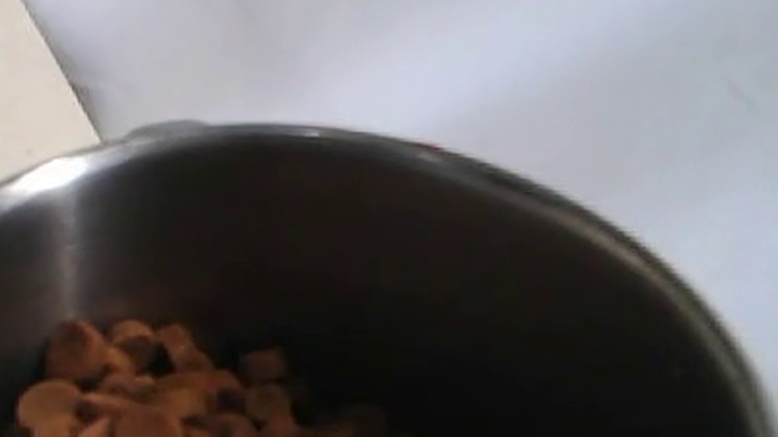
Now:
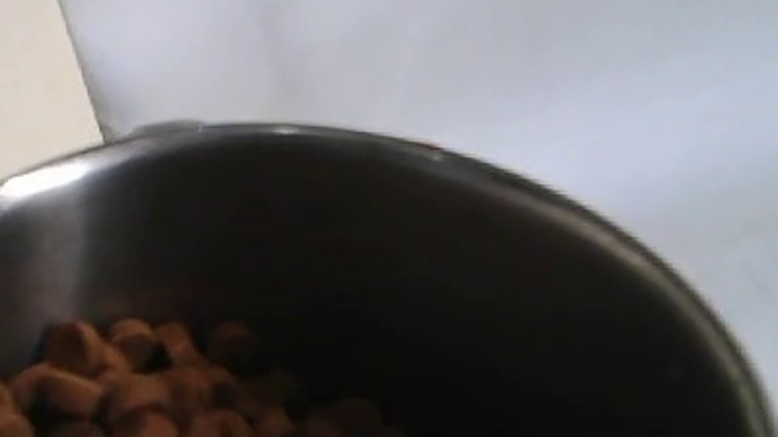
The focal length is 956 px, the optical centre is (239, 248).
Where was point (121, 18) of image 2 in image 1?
out of view
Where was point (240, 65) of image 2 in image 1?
out of view
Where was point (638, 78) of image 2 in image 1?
out of view
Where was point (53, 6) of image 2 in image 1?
out of view
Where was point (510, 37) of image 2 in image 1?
out of view
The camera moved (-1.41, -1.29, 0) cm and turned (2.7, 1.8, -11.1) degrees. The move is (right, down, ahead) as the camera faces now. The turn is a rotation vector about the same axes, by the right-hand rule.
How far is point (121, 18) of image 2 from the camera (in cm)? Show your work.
Same point in image 1: out of view, so can't triangulate
Depth by eye ≈ 47.9 cm
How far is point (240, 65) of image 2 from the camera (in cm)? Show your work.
Same point in image 1: out of view, so can't triangulate
Depth by eye ≈ 44.6 cm
